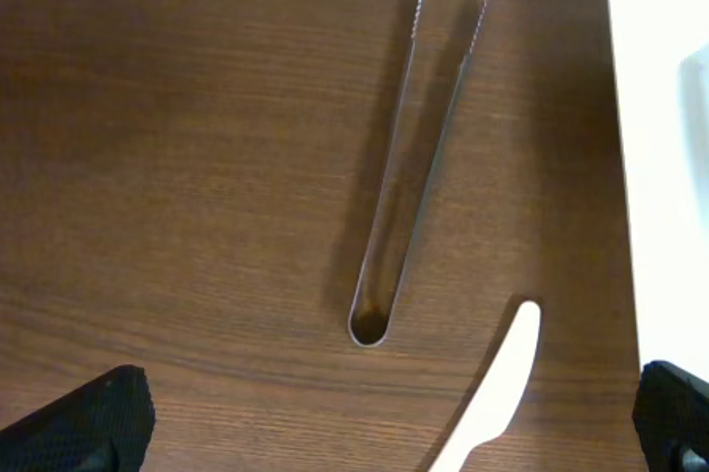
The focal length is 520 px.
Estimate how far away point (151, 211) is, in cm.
29.4
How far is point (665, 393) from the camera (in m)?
0.09
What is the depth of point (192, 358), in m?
0.27
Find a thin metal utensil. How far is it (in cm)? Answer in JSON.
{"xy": [369, 320], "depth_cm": 28.3}
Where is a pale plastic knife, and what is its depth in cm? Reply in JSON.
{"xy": [492, 406], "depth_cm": 27.2}
